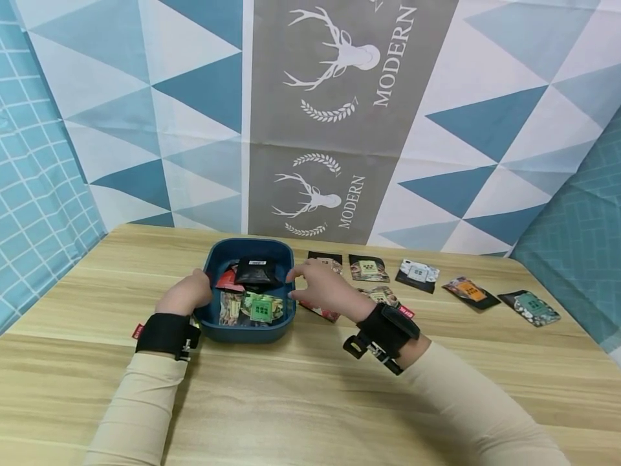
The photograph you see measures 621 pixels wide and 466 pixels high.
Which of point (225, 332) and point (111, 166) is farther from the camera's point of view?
point (111, 166)

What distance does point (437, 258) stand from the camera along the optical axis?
74.5cm

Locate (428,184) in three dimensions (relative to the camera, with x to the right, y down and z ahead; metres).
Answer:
(0.244, -0.113, 0.655)

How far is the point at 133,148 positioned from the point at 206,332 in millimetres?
441

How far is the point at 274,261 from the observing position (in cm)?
64.5

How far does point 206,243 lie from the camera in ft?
2.255

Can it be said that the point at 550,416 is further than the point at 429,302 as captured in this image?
No

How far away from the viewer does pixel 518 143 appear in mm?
575

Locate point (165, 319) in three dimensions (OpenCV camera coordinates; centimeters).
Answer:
(-18.2, 12.0, 36.0)

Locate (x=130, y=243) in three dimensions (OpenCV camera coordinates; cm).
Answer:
(-41.6, 2.7, 65.6)

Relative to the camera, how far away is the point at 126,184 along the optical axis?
75.0cm

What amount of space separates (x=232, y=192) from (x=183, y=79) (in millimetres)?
256

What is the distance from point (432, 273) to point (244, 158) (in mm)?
492

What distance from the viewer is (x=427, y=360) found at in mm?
356

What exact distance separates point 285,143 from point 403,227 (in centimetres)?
35.0

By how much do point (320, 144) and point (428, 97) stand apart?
203 millimetres

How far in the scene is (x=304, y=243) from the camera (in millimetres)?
757

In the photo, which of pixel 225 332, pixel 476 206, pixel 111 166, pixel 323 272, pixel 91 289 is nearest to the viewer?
pixel 323 272

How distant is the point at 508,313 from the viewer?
0.618 m

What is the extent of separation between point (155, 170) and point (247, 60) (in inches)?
17.09

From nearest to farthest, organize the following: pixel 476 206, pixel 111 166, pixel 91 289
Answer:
pixel 91 289
pixel 111 166
pixel 476 206

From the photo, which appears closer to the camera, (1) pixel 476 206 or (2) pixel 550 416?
(2) pixel 550 416

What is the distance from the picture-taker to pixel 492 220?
71.0cm
